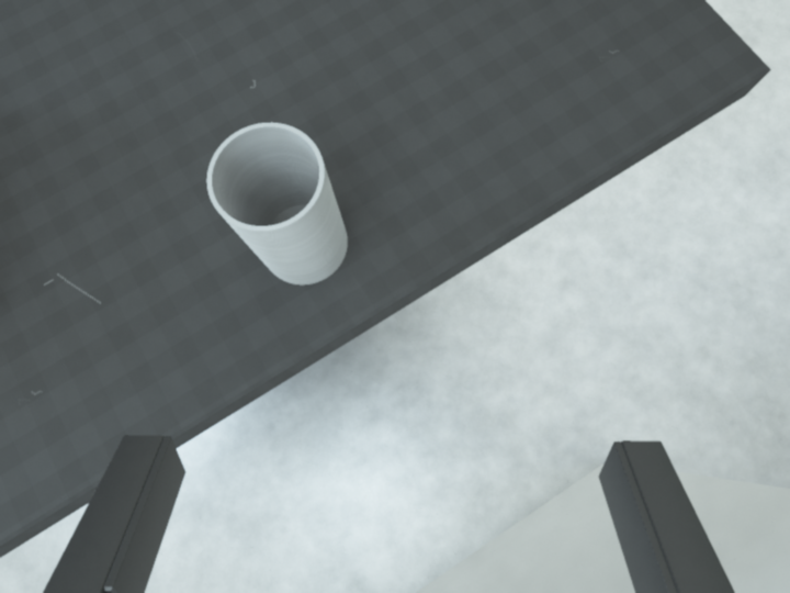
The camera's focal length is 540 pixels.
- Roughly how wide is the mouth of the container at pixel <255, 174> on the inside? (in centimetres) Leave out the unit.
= 5
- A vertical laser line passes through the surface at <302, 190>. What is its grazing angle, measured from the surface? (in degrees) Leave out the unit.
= 0
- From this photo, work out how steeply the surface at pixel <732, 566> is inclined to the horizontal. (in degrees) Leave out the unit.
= 90
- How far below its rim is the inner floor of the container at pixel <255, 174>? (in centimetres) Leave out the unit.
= 8
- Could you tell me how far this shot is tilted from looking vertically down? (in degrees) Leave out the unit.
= 14
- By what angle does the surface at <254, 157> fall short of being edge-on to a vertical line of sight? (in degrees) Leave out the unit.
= 0
